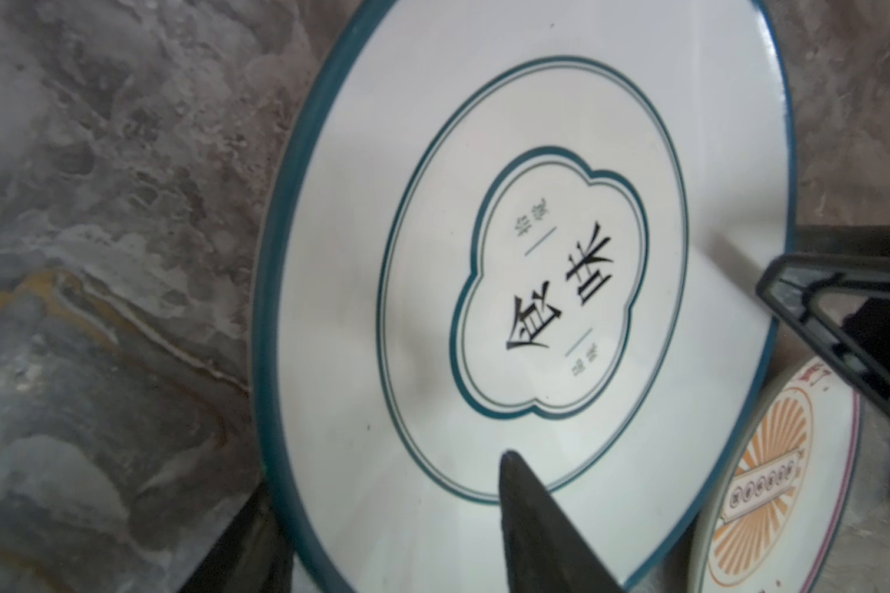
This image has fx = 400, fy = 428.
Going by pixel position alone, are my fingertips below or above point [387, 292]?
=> below
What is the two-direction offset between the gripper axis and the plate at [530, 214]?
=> 38 millimeters right, 44 millimeters up
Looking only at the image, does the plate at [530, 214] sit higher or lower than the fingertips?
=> higher
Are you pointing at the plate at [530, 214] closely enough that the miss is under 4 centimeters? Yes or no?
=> no
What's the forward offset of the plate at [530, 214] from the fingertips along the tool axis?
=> 45 millimeters
